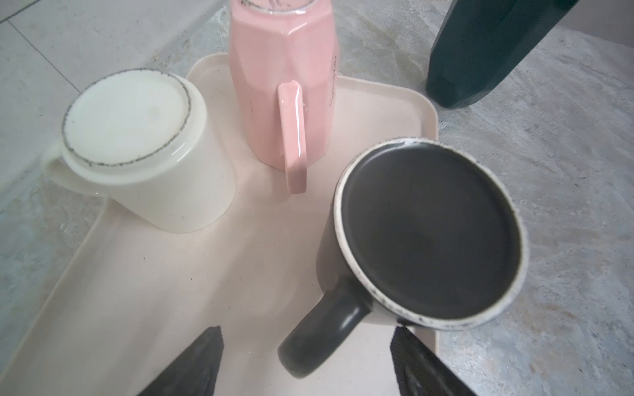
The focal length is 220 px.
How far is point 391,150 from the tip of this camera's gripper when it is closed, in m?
0.09

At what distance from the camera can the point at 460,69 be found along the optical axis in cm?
21.5

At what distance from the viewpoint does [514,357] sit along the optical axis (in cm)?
15.9

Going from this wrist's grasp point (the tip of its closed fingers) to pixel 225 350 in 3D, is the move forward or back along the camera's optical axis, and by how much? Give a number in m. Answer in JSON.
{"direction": "forward", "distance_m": 0.058}

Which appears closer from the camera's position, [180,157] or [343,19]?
[180,157]

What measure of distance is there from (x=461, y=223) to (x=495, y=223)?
14 millimetres

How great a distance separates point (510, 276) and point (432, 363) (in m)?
0.04

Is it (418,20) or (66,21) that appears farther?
(418,20)

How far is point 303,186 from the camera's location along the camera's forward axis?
0.535ft

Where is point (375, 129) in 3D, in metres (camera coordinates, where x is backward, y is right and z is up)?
(-0.232, 0.071, 0.077)

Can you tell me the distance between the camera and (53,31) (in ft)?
0.67

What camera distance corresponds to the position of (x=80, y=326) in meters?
0.15

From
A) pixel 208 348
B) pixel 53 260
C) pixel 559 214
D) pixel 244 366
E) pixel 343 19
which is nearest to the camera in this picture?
pixel 208 348

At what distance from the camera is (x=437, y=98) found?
25.0cm

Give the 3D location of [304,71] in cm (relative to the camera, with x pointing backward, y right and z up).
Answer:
(-12.8, -0.2, 7.4)

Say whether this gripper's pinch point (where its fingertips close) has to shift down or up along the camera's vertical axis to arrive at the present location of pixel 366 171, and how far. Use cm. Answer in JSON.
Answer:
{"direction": "up", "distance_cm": 6.6}

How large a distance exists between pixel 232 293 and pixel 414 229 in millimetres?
136

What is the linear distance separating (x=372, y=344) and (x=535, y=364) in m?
0.12

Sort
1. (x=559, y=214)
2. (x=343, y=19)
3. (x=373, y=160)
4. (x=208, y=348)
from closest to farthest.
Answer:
1. (x=208, y=348)
2. (x=373, y=160)
3. (x=559, y=214)
4. (x=343, y=19)

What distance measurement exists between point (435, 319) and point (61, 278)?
245 millimetres

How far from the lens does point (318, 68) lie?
0.425 ft

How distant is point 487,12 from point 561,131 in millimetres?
168

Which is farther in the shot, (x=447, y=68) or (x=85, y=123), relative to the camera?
(x=447, y=68)

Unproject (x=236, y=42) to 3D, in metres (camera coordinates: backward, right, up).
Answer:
(-0.132, -0.042, 0.093)

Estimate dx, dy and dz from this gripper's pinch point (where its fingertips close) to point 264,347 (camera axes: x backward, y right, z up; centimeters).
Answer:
(-5.9, -3.1, -4.1)

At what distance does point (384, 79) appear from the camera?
0.26m

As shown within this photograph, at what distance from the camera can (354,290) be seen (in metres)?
0.09
